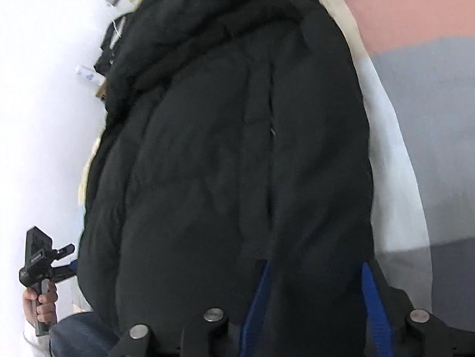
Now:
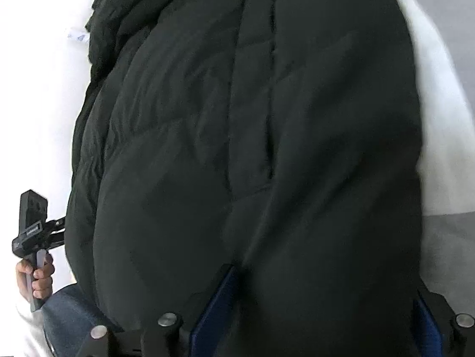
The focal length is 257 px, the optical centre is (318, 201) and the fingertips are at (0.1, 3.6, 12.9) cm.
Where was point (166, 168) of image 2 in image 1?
[191, 217]
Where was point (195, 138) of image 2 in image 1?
[214, 195]
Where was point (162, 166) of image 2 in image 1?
[187, 215]
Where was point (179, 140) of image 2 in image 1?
[201, 196]
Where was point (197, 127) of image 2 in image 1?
[214, 186]
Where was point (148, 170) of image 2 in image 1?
[175, 218]
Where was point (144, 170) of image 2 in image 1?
[171, 217]
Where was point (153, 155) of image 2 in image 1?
[175, 205]
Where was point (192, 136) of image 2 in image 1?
[212, 193]
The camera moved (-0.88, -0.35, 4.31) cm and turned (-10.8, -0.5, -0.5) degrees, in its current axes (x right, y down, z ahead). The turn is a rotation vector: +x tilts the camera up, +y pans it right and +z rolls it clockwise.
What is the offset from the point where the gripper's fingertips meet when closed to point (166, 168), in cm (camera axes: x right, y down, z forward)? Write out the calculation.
In image 1: (191, 217)
Lens distortion: too large to triangulate
Estimated depth ~ 13.4 cm
Right of the camera ~ -9.1 cm
Down from the camera ~ -2.0 cm
Offset = (right, down, depth) - fingertips = (-9.1, -2.0, 13.4) - (0.1, 3.6, 12.9) = (-9.2, -5.6, 0.5) cm
Would the fingertips close on that exact spot? no
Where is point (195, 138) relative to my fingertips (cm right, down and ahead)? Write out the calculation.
In image 1: (214, 195)
Lens distortion: too large to triangulate
Estimated depth ~ 13.5 cm
Right of the camera ~ -7.2 cm
Down from the camera ~ -3.6 cm
Offset = (right, down, depth) - fingertips = (-7.2, -3.6, 13.5) - (0.1, 3.6, 12.9) = (-7.3, -7.2, 0.6) cm
Would the fingertips close on that exact spot? no
